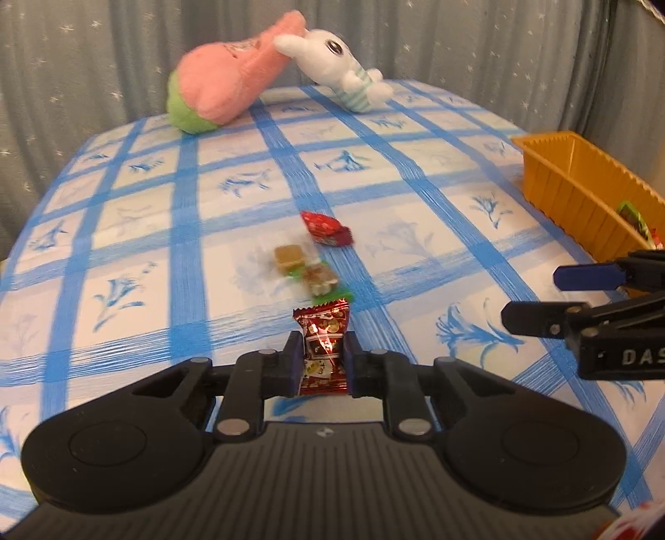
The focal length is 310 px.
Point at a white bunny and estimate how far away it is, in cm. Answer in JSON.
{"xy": [322, 55], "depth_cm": 35.2}
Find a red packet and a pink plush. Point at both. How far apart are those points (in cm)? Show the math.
Red packet: pixel (324, 323), depth ≈ 15.5 cm
Pink plush: pixel (220, 77), depth ≈ 33.4 cm
Gap across the image ≈ 30.0 cm
Depth gap = 33.4 - 15.5 = 17.9 cm
Total distance = √(gap across the image² + depth gap²) = √(30.0² + 17.9²) = 34.9 cm
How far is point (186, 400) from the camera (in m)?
0.069
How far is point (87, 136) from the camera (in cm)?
50.3
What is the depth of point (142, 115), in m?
0.530
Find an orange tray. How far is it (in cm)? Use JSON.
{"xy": [573, 182], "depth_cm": 21.0}
